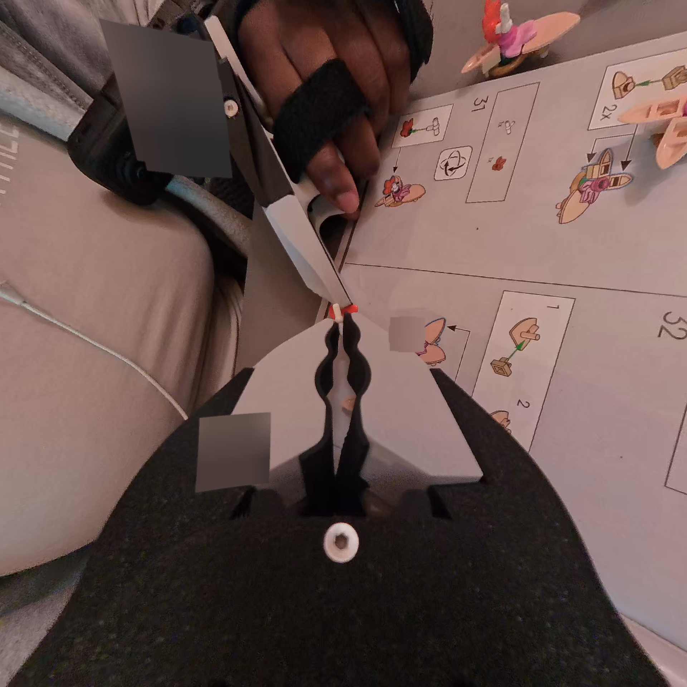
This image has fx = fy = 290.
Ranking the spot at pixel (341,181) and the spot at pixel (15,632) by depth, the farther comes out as the spot at pixel (15,632).
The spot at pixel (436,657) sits 0.038 m from the camera.
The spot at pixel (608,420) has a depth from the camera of 0.098 m.
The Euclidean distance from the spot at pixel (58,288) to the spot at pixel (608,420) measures 0.260 m.
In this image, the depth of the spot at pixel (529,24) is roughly 0.128 m.
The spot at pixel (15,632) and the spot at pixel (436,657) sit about 0.292 m from each other.
